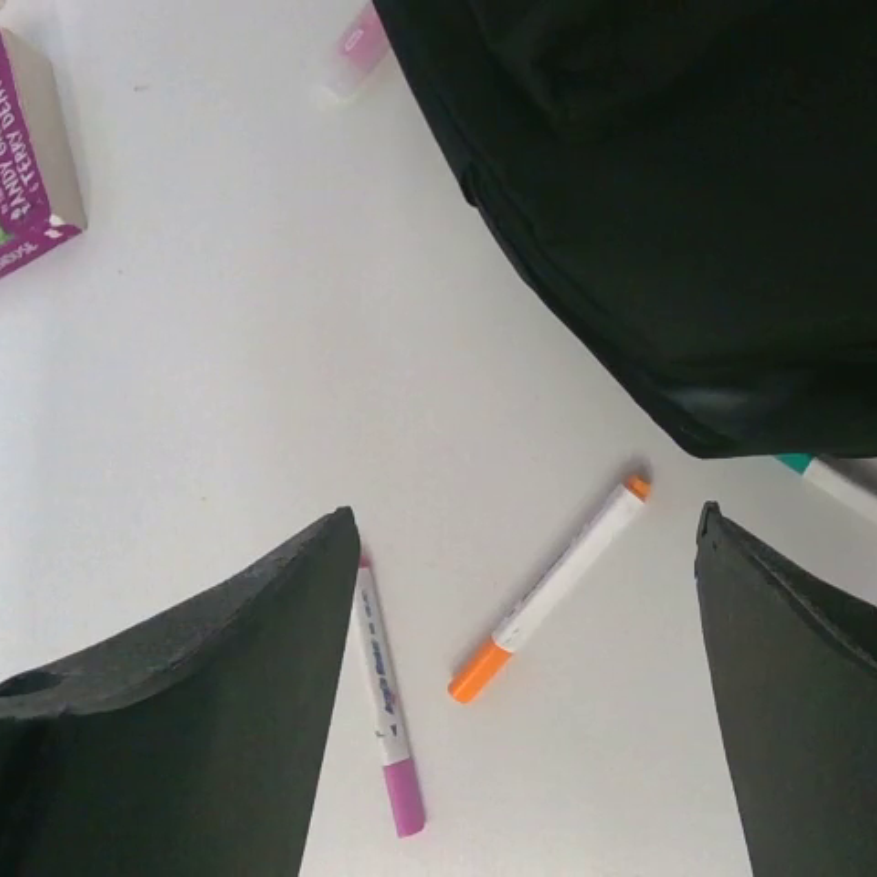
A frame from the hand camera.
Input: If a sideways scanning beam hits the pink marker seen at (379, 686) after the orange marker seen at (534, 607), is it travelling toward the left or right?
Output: left
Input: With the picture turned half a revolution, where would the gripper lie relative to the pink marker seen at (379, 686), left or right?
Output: left
